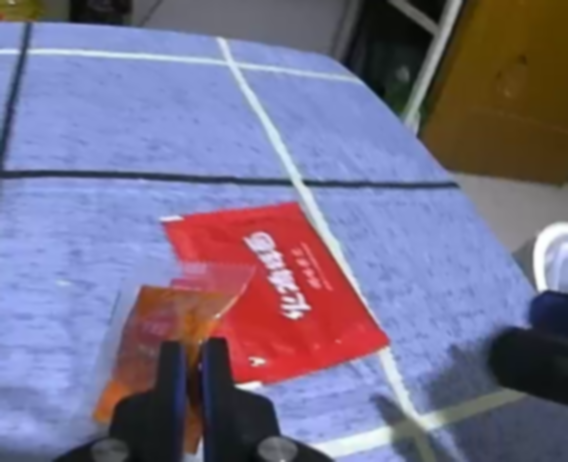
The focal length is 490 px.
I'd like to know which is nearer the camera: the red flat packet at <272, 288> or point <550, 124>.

the red flat packet at <272, 288>

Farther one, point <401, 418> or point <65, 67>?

point <65, 67>

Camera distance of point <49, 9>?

around 96.7 cm

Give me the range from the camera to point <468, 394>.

around 20.6 cm

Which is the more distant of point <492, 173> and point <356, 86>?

point <492, 173>

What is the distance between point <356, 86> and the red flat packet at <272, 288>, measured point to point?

around 27.4 cm

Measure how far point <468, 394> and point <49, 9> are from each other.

around 115.2 cm

